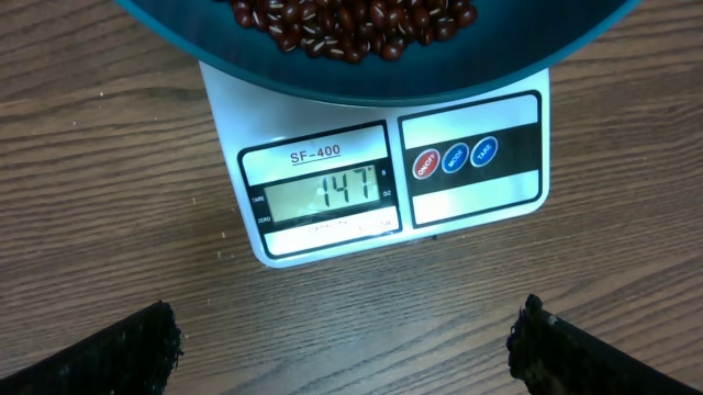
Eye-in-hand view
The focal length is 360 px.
(1) wondering how long the display at (333, 191) is
In centimetres, please. Round it.
Solution: 5
